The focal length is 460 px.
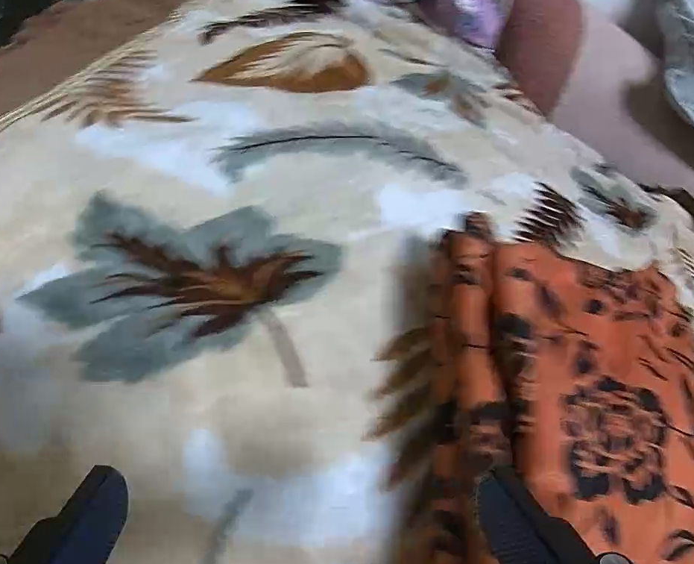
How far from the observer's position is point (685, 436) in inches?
8.25

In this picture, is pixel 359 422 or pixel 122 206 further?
pixel 122 206

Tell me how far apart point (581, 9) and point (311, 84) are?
1.696 ft

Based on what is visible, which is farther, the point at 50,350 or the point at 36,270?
the point at 36,270

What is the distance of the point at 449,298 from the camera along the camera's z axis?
0.796 ft

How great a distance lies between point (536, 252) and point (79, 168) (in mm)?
290

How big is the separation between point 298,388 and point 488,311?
105mm

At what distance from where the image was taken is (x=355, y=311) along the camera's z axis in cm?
24.6

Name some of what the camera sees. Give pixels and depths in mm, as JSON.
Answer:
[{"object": "leaf-print blanket", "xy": [151, 316], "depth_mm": 197}]

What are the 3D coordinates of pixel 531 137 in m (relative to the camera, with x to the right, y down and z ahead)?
(0.229, -0.183, 0.517)

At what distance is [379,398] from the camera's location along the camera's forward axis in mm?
220

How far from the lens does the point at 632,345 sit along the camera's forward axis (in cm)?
24.0

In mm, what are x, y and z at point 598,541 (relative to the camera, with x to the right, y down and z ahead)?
(119, 111, 160)

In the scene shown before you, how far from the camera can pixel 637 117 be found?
21.91 inches

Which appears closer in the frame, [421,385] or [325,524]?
[325,524]

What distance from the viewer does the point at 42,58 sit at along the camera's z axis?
1.025ft

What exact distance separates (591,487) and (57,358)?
0.818 feet

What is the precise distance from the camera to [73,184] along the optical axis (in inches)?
9.22
